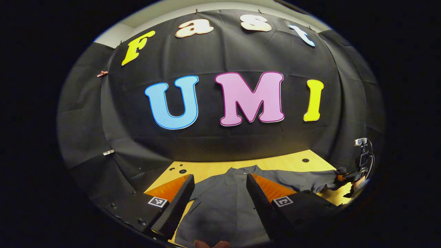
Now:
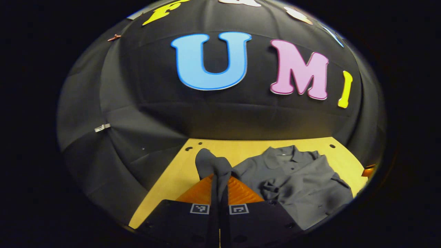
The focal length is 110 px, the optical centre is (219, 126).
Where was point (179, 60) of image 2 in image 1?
[152, 106]
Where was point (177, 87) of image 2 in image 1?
[156, 126]
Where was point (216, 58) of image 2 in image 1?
[176, 103]
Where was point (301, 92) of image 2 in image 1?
[251, 120]
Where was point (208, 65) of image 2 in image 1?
[171, 110]
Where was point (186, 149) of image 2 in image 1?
[170, 169]
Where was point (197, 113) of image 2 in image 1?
[173, 143]
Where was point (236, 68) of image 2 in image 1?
[191, 111]
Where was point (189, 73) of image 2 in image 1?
[160, 117]
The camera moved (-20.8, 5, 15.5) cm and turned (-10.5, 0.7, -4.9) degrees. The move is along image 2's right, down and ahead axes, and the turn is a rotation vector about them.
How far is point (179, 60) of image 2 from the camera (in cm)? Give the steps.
Same point in image 1: (152, 106)
Lens distortion: too large to triangulate
Depth ~ 34.8 cm
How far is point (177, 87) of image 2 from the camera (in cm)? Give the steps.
Same point in image 1: (156, 126)
Lens distortion: too large to triangulate
Depth ~ 42.8 cm
